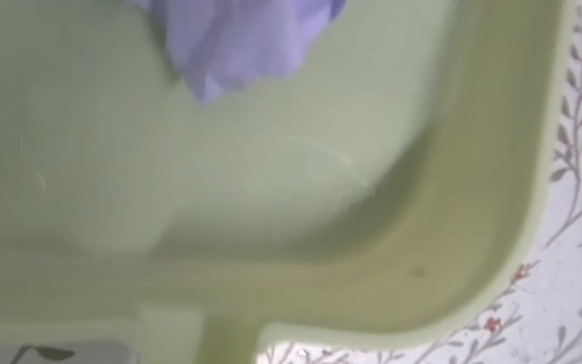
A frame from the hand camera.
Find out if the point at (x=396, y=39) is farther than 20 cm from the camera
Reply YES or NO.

NO

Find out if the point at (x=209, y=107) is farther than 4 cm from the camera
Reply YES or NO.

YES

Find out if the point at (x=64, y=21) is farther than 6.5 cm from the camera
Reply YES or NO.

YES

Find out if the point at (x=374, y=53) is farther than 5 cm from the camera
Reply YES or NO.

YES

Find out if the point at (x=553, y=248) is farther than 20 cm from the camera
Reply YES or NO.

NO

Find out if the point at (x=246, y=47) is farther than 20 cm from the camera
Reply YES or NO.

NO

